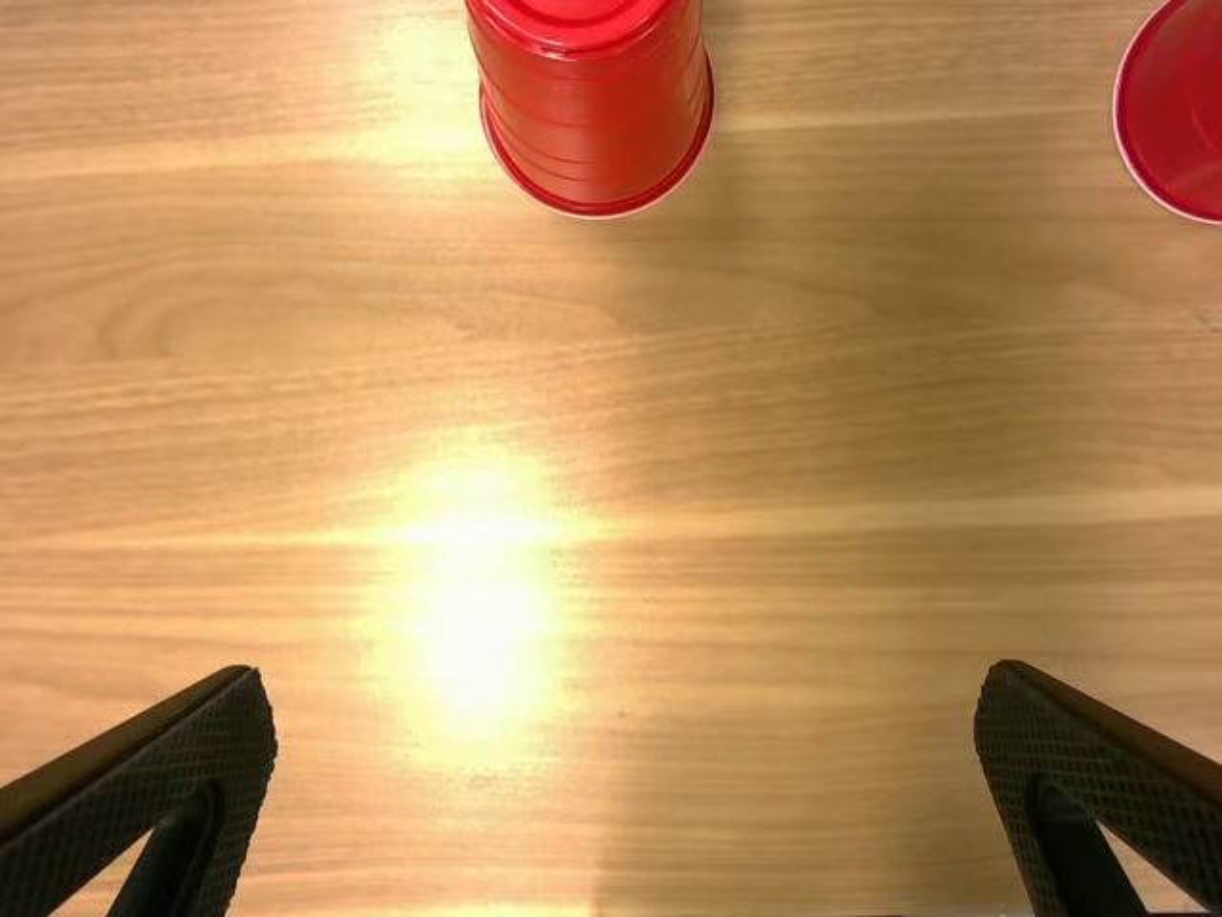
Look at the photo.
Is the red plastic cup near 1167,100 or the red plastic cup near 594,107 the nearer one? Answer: Closer: the red plastic cup near 594,107
